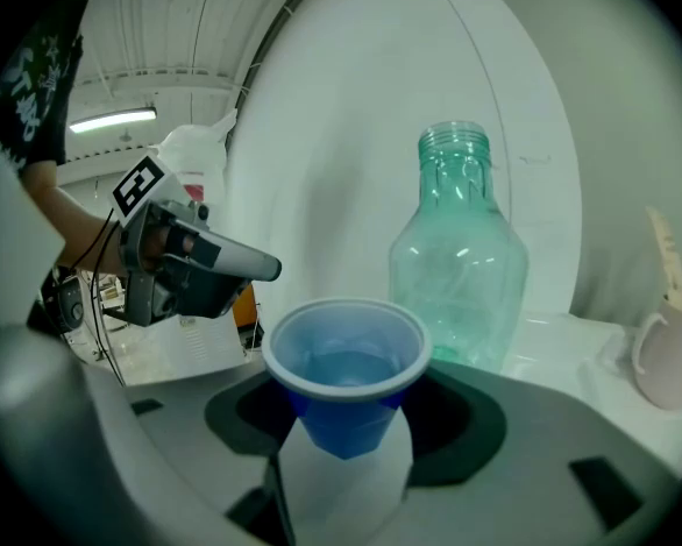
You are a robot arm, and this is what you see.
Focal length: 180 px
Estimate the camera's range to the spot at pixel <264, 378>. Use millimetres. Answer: 63 mm from the camera.
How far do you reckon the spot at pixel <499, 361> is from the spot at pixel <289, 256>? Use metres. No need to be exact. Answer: Looks like 0.73 m.
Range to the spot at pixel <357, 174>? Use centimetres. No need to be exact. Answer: Maybe 36 cm.
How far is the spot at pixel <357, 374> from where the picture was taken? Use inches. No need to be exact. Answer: Approximately 4 in.
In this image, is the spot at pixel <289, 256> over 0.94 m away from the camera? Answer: no
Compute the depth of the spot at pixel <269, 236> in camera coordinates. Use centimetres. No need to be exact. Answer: The depth is 90 cm.
